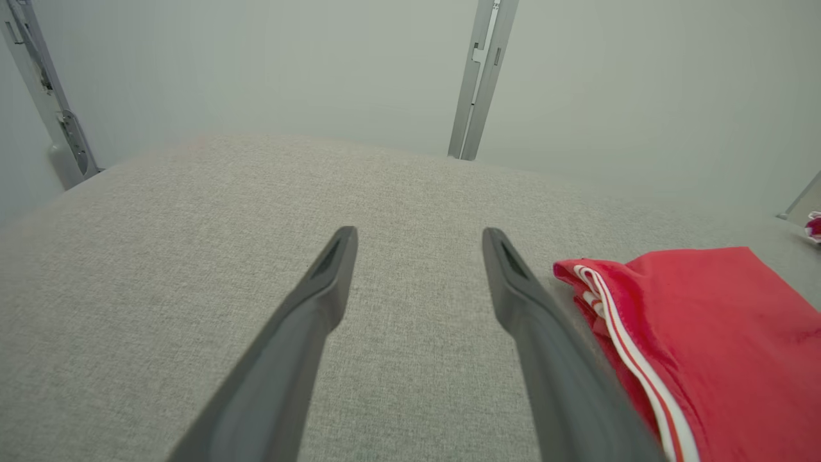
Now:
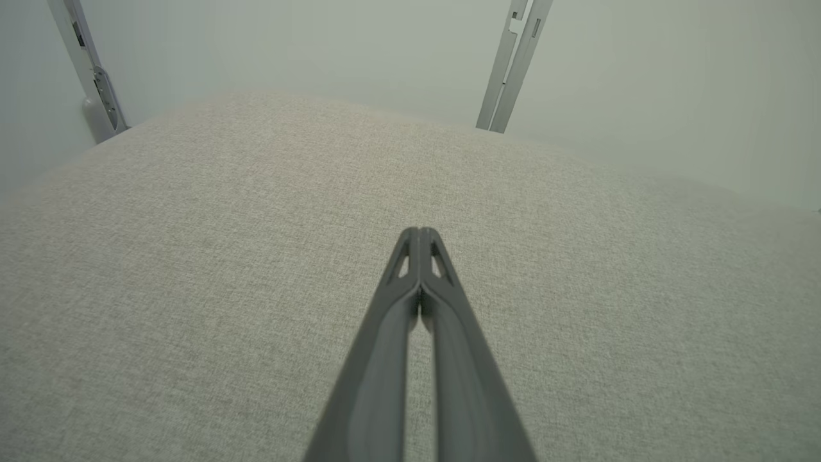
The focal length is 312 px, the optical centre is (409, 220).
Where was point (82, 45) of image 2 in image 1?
[49, 88]
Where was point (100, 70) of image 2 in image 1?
[69, 113]
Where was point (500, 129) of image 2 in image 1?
[471, 155]
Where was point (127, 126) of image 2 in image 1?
[97, 168]
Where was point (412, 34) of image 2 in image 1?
[379, 68]
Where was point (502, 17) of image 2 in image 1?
[464, 46]
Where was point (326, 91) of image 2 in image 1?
[298, 124]
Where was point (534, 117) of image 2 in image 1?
[503, 139]
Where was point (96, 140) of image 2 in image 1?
[64, 185]
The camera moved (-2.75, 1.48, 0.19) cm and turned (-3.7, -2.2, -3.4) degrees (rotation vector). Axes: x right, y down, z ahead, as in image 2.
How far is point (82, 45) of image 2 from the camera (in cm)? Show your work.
Match in image 1: (49, 88)
Lens distortion: too large to triangulate
Depth by eye ≈ 71.6 cm
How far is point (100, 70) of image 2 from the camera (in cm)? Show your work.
Match in image 1: (69, 113)
Lens distortion: too large to triangulate
Depth by eye ≈ 77.4 cm
